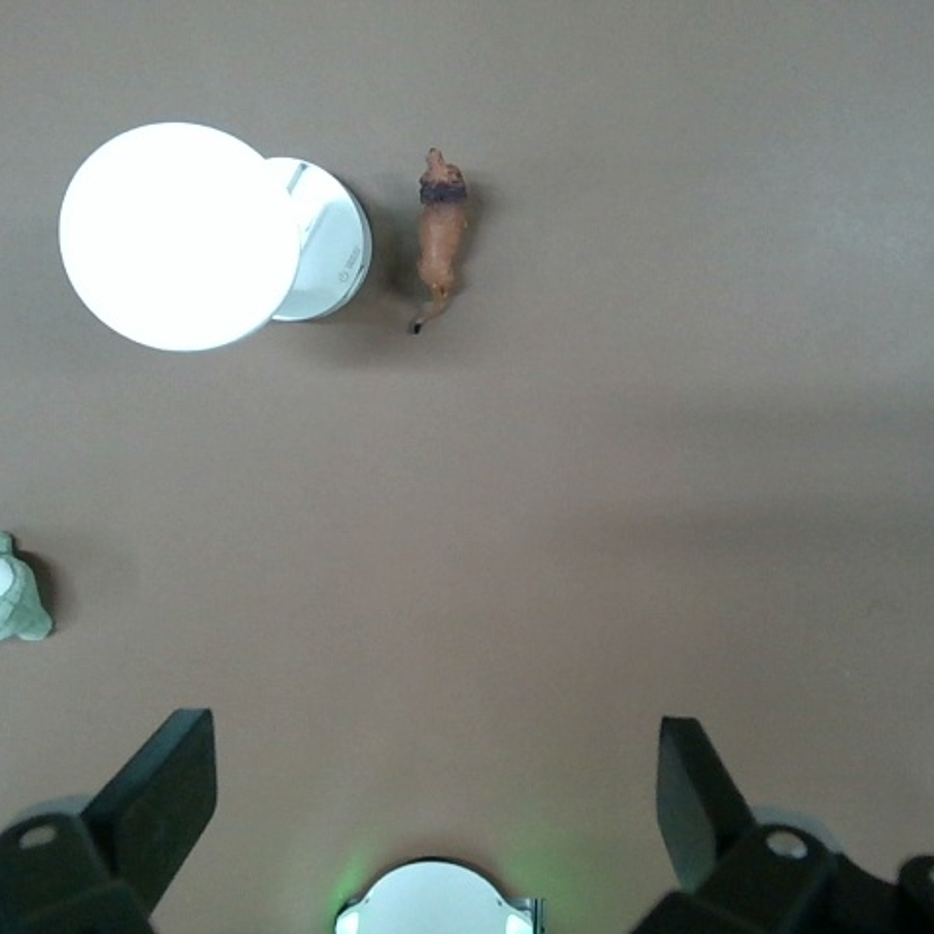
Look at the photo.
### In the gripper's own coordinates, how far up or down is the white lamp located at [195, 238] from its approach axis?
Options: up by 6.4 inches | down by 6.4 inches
up by 6.4 inches

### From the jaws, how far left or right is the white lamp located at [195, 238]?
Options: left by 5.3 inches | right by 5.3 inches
left by 5.3 inches

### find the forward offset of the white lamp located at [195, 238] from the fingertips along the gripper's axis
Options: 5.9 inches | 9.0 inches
9.0 inches

